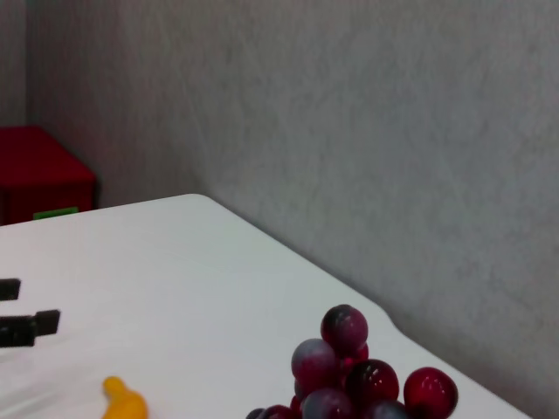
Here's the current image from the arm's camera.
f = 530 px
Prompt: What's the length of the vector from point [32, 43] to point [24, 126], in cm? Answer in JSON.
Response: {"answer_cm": 24.2}

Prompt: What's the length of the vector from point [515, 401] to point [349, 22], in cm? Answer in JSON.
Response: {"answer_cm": 47.2}

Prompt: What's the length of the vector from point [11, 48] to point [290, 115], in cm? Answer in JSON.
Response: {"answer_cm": 97.9}

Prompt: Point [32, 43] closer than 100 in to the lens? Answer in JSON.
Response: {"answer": true}

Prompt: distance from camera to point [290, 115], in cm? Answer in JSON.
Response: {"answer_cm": 74.1}

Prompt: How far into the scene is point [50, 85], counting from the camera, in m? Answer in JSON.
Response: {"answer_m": 1.305}

